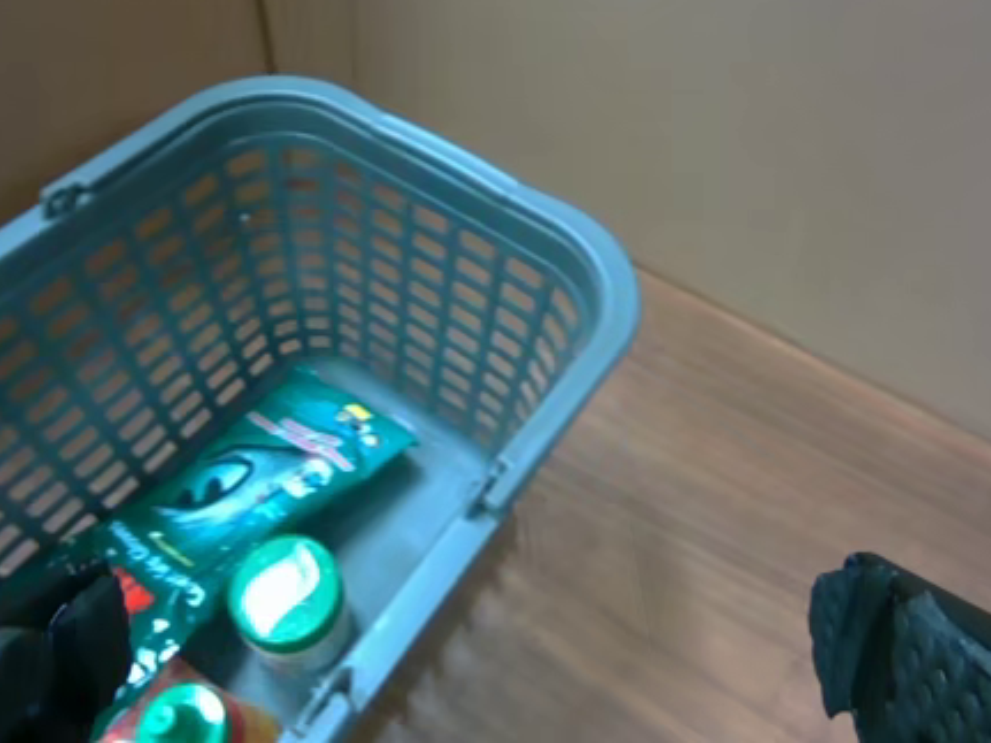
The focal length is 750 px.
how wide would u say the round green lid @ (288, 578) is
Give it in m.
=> 0.061 m
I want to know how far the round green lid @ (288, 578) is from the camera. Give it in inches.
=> 17.1 in
